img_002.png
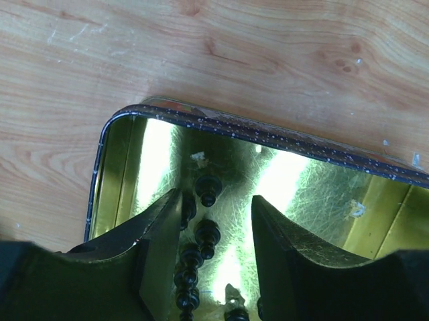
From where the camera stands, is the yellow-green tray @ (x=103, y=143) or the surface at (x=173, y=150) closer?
yellow-green tray @ (x=103, y=143)
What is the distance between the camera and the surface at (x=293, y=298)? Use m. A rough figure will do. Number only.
0.06
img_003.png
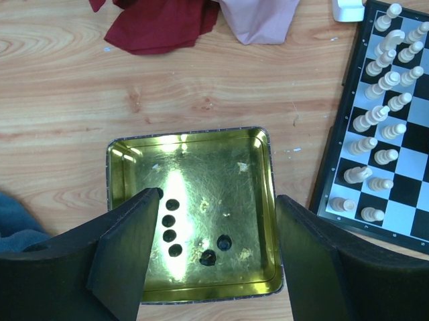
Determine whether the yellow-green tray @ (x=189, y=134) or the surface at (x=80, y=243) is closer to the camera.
surface at (x=80, y=243)
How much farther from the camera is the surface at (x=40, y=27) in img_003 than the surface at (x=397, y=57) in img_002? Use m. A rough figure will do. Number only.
0.23
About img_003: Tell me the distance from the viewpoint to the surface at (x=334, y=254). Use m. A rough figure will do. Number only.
0.07
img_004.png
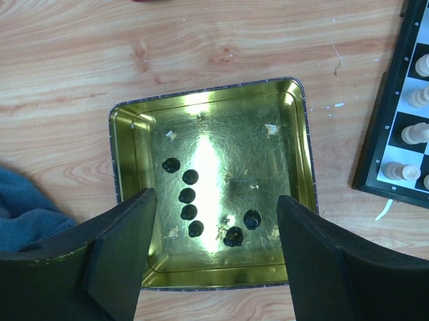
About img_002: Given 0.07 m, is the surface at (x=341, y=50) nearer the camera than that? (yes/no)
no
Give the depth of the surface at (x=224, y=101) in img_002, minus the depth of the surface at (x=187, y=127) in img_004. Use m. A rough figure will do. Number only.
-0.14
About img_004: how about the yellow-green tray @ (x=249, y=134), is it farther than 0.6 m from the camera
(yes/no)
no
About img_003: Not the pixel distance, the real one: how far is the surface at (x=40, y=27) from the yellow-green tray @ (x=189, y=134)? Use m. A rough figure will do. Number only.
0.26
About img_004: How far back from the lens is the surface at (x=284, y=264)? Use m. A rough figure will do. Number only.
0.28
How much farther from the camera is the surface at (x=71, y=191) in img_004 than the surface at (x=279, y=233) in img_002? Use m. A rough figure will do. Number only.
0.23
